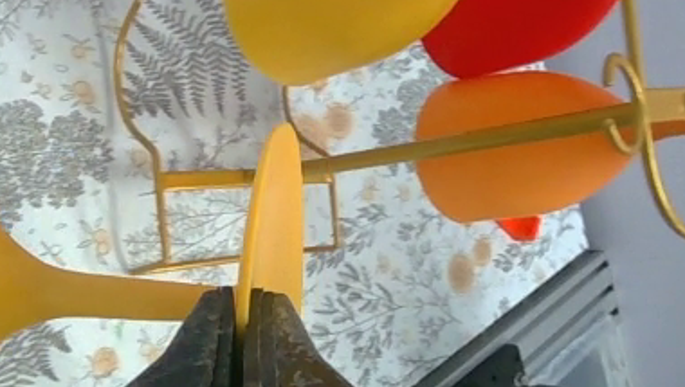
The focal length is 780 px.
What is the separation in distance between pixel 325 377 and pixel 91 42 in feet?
1.46

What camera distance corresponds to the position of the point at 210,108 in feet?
1.83

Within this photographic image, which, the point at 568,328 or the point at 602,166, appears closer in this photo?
the point at 602,166

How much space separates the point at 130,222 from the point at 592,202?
600 mm

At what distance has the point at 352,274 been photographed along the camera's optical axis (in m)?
0.65

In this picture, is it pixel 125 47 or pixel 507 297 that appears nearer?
pixel 125 47

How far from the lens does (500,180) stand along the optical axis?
0.41 metres

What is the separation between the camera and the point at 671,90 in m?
0.30

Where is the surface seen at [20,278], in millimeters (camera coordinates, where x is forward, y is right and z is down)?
(157, -68, 18)

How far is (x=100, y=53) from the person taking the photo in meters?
0.50

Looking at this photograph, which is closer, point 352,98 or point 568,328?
point 352,98

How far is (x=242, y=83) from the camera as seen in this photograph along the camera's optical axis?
582 mm

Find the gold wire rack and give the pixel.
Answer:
(503, 137)

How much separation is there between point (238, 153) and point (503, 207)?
222 mm

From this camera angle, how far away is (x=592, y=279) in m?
0.91

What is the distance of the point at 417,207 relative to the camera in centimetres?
71.3

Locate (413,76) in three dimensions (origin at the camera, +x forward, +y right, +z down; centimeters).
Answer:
(72.1, 6.3, -10.7)

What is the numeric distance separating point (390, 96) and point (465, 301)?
0.689 ft
